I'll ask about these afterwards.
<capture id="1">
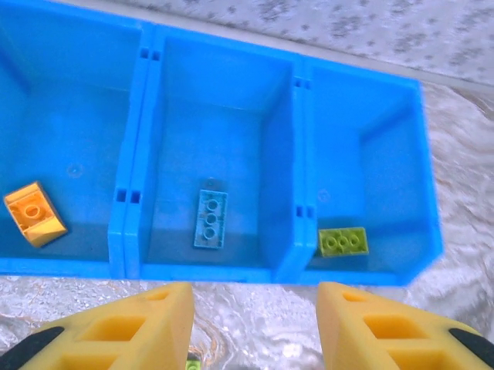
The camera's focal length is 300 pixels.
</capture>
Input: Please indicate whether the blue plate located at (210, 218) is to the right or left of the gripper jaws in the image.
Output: left
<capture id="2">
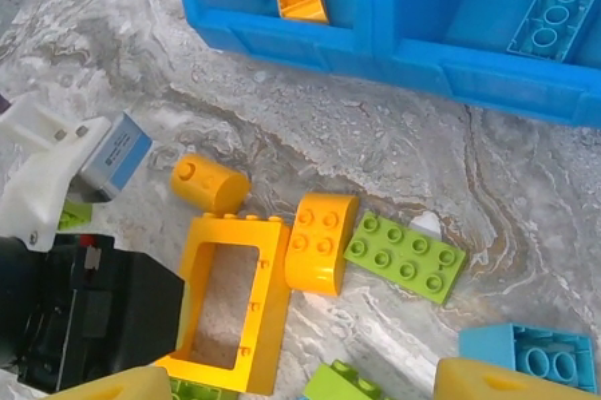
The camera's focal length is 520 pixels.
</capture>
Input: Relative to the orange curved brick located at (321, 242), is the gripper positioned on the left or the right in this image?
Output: left
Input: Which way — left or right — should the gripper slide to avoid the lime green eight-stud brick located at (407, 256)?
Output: left
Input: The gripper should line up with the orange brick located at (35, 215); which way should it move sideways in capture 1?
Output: left
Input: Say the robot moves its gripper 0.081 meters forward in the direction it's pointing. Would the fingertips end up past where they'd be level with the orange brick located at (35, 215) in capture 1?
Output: No.
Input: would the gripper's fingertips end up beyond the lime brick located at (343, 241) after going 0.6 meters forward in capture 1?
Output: Yes.
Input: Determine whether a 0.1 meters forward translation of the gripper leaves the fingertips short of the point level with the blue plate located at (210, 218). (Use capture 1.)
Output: Yes.
